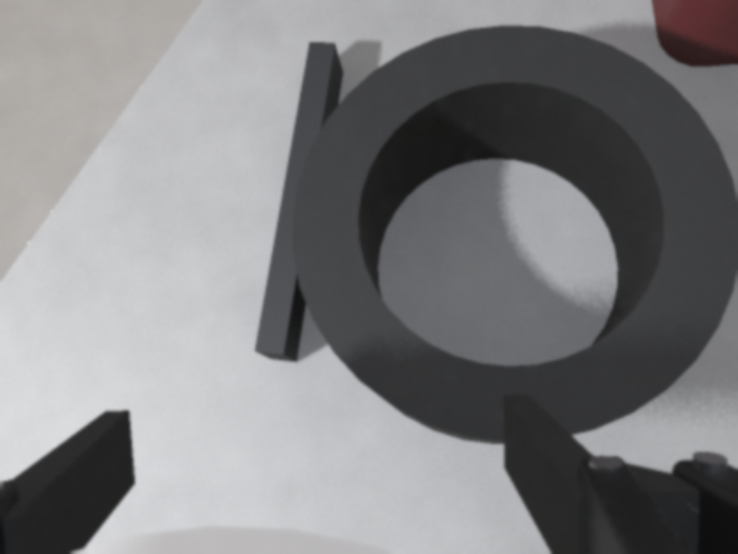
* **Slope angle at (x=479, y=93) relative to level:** 89°
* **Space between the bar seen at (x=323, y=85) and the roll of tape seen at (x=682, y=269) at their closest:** 0.2 in
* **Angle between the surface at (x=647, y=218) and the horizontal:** 90°
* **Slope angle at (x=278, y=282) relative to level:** 0°
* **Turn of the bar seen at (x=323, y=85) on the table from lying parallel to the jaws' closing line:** 80°
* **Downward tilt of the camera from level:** 73°
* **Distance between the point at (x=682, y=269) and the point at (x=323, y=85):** 4.9 in
